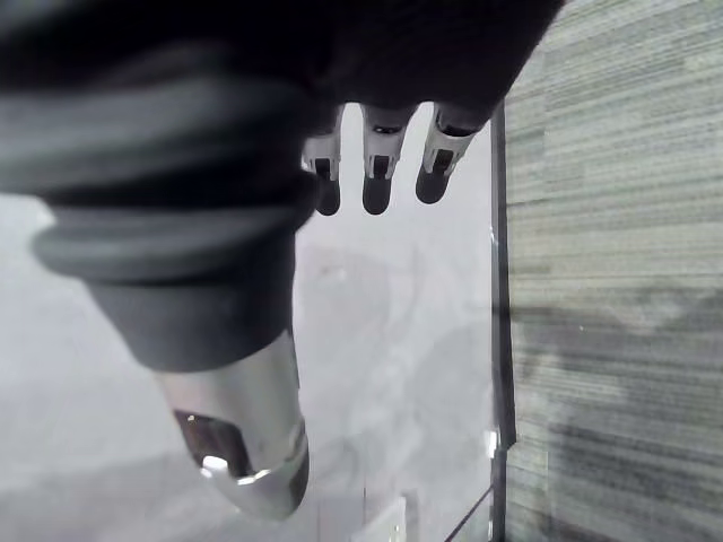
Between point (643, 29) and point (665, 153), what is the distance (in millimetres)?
194

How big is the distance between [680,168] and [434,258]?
0.383 meters

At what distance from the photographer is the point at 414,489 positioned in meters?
0.382

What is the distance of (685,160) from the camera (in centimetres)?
46.5

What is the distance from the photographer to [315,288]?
267 mm

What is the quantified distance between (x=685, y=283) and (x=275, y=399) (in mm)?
616

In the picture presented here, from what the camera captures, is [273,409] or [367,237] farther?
[367,237]

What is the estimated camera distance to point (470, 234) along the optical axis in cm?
50.8

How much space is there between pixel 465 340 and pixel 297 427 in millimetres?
451

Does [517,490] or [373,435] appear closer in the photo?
[373,435]

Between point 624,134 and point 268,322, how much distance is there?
0.660m

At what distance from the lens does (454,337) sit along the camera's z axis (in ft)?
1.525

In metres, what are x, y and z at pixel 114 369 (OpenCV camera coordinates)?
(-0.115, 0.042, 0.165)

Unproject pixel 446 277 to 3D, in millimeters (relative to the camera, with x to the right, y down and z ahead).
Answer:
(125, -9, 449)

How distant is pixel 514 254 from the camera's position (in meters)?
0.606

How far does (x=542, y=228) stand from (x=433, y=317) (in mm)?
306

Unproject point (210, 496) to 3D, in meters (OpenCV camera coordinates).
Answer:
(-0.084, 0.126, 0.202)

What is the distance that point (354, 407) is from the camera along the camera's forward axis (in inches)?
11.94

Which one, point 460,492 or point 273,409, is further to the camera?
point 460,492

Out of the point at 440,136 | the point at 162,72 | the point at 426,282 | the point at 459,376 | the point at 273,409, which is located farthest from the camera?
the point at 459,376

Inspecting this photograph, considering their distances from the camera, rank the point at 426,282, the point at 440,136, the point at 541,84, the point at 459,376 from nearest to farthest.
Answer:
the point at 440,136 < the point at 426,282 < the point at 459,376 < the point at 541,84

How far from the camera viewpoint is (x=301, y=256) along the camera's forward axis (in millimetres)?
255

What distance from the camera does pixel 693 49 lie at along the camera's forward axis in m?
0.456
